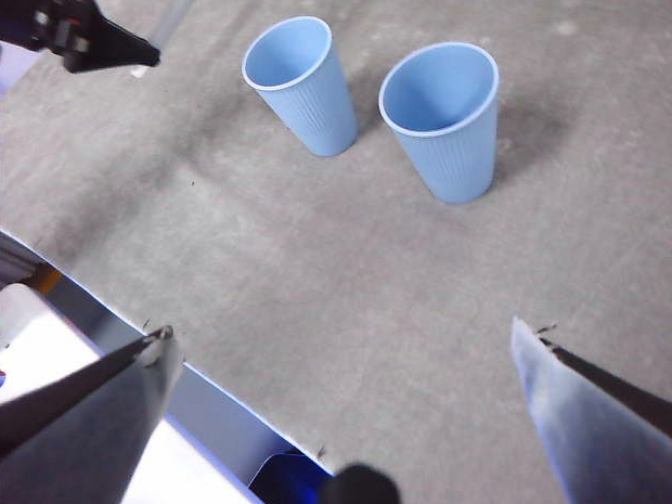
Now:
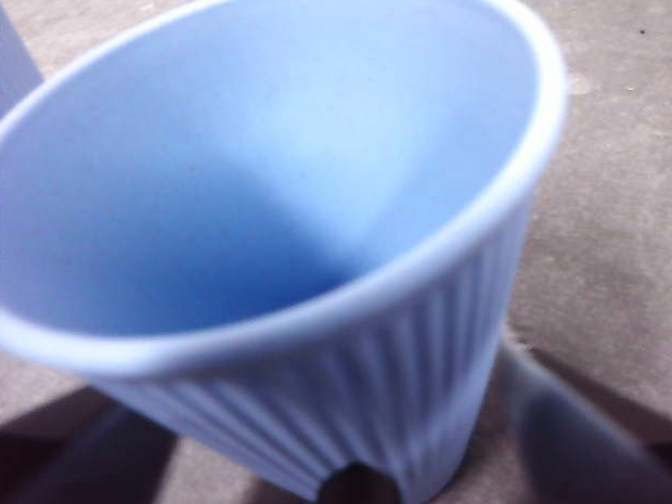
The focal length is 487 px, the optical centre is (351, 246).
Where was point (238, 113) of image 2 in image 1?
[423, 80]
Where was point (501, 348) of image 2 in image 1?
[507, 152]
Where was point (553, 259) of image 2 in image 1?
[534, 119]
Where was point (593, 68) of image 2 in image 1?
[578, 16]
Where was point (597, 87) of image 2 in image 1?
[577, 29]
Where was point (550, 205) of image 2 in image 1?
[538, 95]
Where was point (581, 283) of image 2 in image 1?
[542, 128]
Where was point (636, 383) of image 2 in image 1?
[551, 161]
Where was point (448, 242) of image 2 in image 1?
[473, 118]
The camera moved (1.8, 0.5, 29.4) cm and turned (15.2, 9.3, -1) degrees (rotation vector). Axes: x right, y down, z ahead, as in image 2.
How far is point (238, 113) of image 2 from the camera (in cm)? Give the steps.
Match in image 1: (423, 80)
Lens distortion: small
Corrected for the turn = (423, 80) rotated by (-15.2, -9.3, 1) degrees = (343, 217)
Parallax in x = 343 - 238 = 105 px
Pixels from centre = 343 - 351 = -8 px
Depth = (focal length * move right - pixels from centre * move ahead) / parallax = (487 * 1.8 - (-8) * 29.4) / 105 = (876.6 - (-235.2)) / 105 = 1111.8 / 105 = 10.6 cm
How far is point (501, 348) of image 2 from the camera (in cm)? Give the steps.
Match in image 1: (507, 152)
Lens distortion: small
Corrected for the turn = (507, 152) rotated by (-15.2, -9.3, 1) degrees = (422, 286)
Parallax in x = 422 - 501 = -79 px
Pixels from centre = 422 - 351 = 71 px
Depth = (focal length * move right - pixels from centre * move ahead) / parallax = (487 * 1.8 - 71 * 29.4) / (-79) = (876.6 - 2087.4) / (-79) = -1210.8 / (-79) = 15.3 cm
